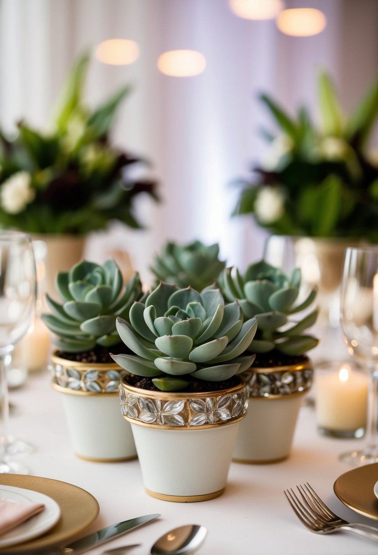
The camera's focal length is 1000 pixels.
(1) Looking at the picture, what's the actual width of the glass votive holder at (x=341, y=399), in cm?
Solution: I'd say 4.4 cm.
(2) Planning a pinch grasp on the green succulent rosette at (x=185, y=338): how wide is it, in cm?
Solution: That'd be about 8.8 cm.
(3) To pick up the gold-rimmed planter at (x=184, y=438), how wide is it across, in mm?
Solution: 81 mm, roughly.
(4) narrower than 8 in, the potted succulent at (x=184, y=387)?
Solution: Yes.
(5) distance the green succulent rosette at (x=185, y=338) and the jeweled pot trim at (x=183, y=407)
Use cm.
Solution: Looks like 4.8 cm.
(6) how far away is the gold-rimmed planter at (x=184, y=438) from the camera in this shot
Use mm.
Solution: I'd say 672 mm.
